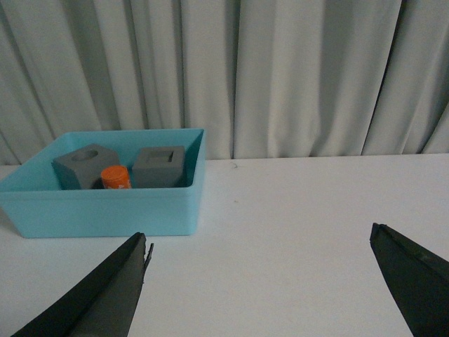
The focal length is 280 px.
[request] The distance from the gripper fingertips to the orange cylinder is what, in centimetres? A rough figure will do.
[reply] The orange cylinder is 43 centimeters away.
